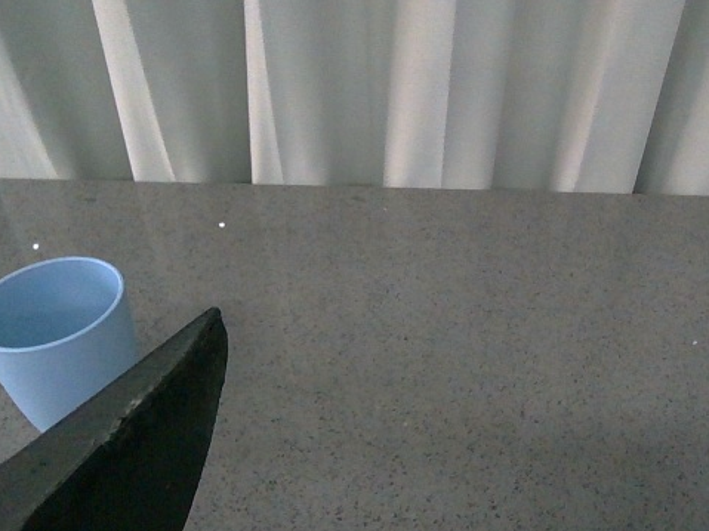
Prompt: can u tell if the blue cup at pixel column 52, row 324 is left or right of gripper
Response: left

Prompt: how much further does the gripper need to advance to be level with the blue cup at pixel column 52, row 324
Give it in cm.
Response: 21.0 centimetres

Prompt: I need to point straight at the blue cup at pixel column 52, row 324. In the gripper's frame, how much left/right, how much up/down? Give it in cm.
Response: 23.9 centimetres left, 18.4 centimetres down

